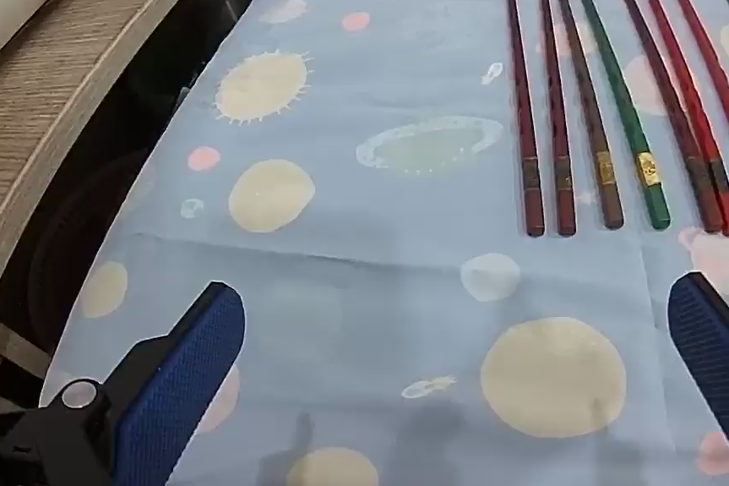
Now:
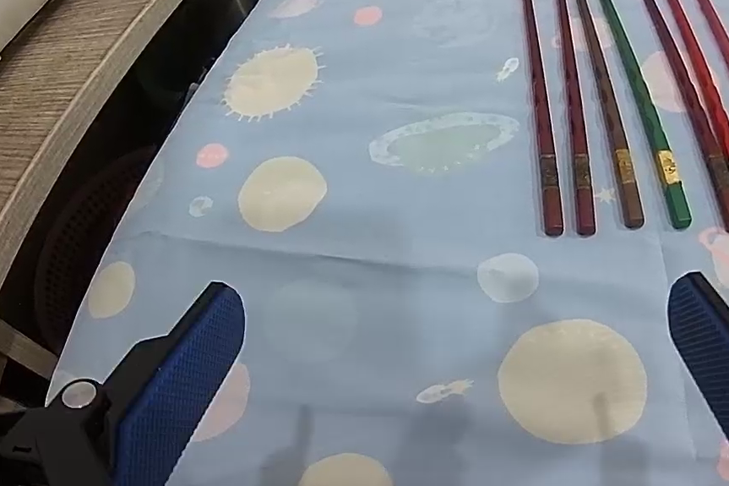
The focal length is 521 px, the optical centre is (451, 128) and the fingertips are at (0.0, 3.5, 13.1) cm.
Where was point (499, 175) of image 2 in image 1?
[483, 178]
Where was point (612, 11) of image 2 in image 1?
[595, 16]
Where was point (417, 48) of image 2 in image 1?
[404, 53]
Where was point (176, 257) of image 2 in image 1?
[168, 258]
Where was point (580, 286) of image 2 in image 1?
[562, 285]
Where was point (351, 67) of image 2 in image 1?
[339, 71]
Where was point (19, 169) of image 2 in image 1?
[14, 171]
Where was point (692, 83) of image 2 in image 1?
[673, 86]
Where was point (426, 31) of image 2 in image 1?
[413, 36]
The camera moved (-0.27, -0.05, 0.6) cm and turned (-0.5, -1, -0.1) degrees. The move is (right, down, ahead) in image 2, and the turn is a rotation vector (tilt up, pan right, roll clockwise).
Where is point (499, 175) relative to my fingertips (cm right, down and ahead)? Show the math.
In image 1: (483, 178)
Lens distortion: small
With the camera's turn undone = (483, 178) rotated by (0.5, 1, 0.1) degrees = (492, 174)
Parallax in x = 492 - 499 = -7 px, too small to triangulate
Depth ≈ 24.0 cm
Right of the camera = (x - centre x) · depth / focal length = (499 - 451) · 24.0 / 521 = 2.2 cm
Down from the camera = (y - centre y) · depth / focal length = (175 - 128) · 24.0 / 521 = 2.2 cm
From the fingertips = (right, down, depth) - fingertips = (2.2, 2.2, 24.0) - (0.0, 3.5, 13.1) = (2.2, -1.3, 10.9) cm
Would closing now pinch that exact spot? no
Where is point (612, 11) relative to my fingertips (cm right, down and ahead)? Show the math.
In image 1: (595, 16)
Lens distortion: small
With the camera's turn undone = (595, 16) rotated by (0.5, 1, 0.1) degrees = (605, 11)
Parallax in x = 605 - 612 = -7 px, too small to triangulate
Depth ≈ 31.0 cm
Right of the camera ≈ 10.1 cm
Down from the camera ≈ -7.3 cm
From the fingertips = (right, down, depth) - fingertips = (10.1, -7.3, 31.0) - (0.0, 3.5, 13.1) = (10.1, -10.8, 17.9) cm
Would closing now pinch that exact spot? no
